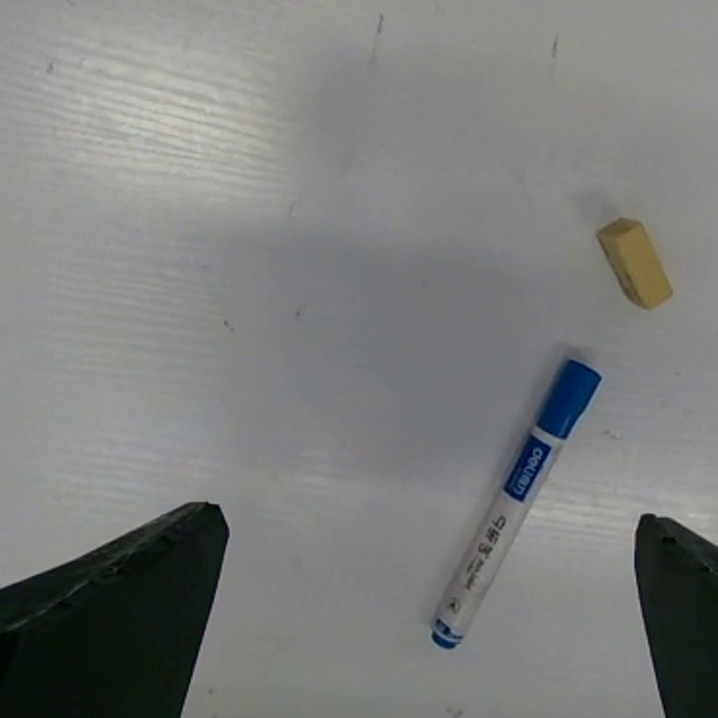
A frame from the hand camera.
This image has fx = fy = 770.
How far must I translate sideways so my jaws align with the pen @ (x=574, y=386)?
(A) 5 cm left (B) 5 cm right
B
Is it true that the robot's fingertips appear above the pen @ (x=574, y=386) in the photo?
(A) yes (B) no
B
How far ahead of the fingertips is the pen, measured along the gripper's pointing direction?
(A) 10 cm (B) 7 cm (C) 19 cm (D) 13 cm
D
